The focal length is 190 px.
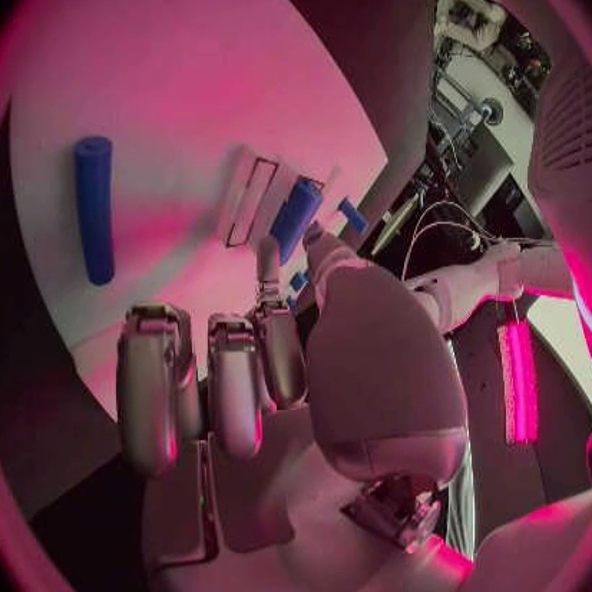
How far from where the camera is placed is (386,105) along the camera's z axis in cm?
15.3

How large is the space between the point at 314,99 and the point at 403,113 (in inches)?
7.45

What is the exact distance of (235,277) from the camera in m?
0.18

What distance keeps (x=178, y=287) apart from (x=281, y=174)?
9.8cm

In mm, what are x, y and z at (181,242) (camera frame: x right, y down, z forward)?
(-71, -26, 106)

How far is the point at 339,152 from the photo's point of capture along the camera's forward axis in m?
0.16

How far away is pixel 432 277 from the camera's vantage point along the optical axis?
1.045 feet

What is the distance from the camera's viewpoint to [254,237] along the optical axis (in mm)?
138

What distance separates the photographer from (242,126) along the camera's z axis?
0.09 metres

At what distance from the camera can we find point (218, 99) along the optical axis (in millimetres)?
65

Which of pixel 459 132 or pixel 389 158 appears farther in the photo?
pixel 459 132

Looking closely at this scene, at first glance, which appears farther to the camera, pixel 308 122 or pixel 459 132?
pixel 459 132

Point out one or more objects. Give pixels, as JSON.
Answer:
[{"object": "blue bar", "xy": [93, 209]}]

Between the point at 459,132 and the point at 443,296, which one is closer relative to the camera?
the point at 443,296

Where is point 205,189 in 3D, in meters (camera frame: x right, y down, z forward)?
(-0.051, -0.047, 0.095)

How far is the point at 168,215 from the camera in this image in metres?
0.09

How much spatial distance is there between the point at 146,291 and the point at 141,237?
0.04m

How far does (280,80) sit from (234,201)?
0.201 ft
